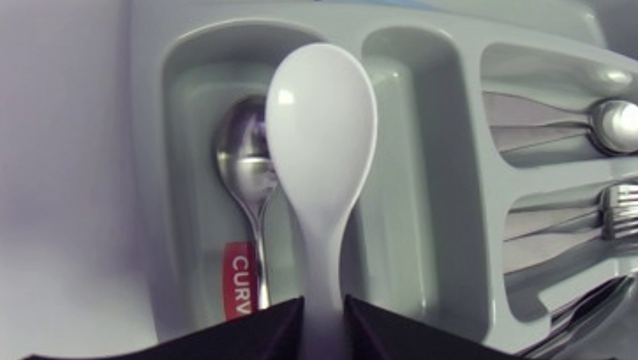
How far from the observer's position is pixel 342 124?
0.101 m

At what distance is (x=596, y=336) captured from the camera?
216mm

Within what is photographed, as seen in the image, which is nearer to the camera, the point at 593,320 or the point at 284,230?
the point at 284,230

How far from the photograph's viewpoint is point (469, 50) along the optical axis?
145 millimetres

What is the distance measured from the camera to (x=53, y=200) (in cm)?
12.9

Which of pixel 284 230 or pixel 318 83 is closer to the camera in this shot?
pixel 318 83

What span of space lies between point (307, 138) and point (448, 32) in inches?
3.25

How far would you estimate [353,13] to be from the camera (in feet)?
0.435

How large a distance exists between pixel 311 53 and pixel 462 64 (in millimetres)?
72

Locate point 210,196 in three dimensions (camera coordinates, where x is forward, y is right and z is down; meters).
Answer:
(0.141, -0.039, 0.006)

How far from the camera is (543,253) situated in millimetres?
207

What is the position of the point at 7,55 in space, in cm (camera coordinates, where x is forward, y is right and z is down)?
(12.4, -12.9, -5.4)

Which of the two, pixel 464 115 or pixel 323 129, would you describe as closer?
pixel 323 129

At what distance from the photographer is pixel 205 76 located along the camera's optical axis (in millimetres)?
140

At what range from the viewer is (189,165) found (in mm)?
138

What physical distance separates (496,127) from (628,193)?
0.430 ft

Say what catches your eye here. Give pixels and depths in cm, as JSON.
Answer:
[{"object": "white spoon", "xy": [321, 115], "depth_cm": 10.1}]

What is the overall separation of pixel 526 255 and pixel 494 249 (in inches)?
3.14
